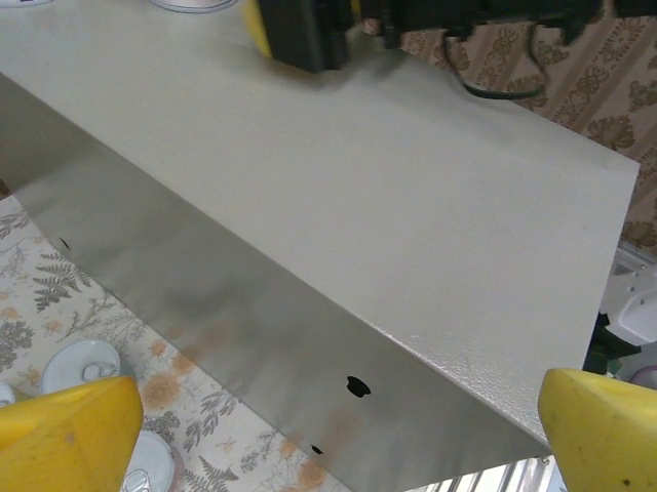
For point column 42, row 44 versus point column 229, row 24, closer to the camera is point column 42, row 44.
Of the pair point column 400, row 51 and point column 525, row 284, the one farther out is point column 400, row 51.
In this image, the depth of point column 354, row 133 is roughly 23.7 cm.
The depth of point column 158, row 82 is 24.2 cm.
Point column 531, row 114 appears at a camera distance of 27.3 cm.
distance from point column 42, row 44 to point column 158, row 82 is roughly 8.0 cm
